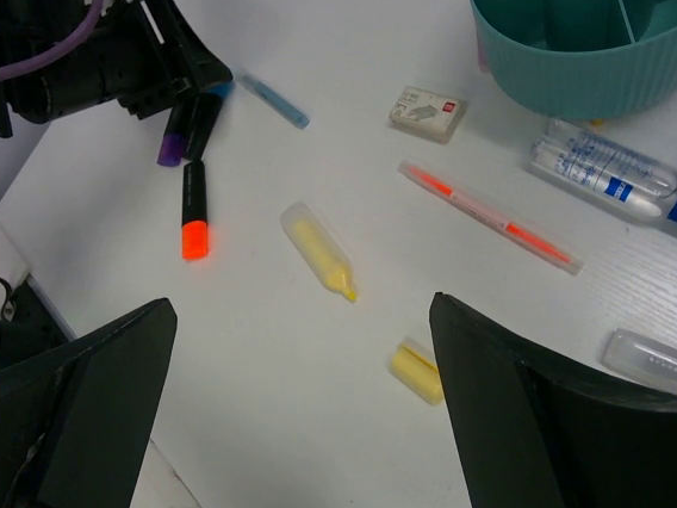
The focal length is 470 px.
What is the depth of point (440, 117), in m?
0.365
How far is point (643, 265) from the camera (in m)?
0.290
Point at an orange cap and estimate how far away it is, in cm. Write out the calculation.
Position in the image: (194, 230)
Edge pixels: (195, 221), (195, 259)
Size in pixels = 259 - 221 = 38 px
Actual size ~ 3.7 cm
Depth = focal length * actual size / size in pixels = 470 * 3.7 / 38 = 45.8 cm
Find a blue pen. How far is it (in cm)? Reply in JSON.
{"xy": [261, 90], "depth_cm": 47.9}
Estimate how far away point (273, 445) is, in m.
0.367
